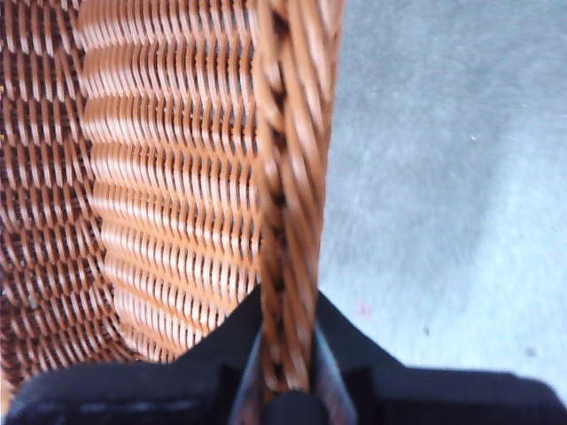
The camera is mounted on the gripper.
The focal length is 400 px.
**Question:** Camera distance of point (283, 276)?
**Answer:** Close to 3.8 inches.

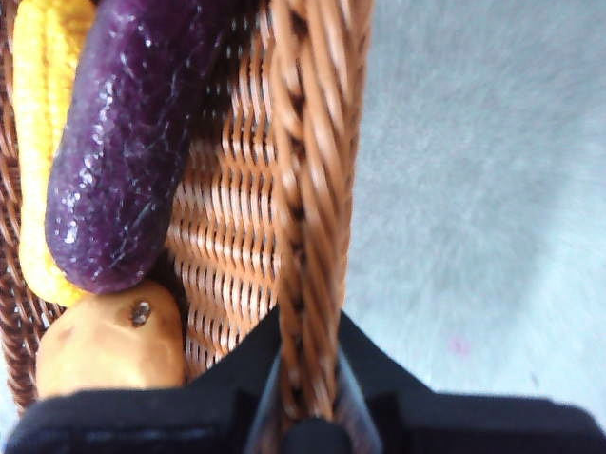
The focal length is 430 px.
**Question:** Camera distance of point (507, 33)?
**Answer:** Close to 7.7 inches.

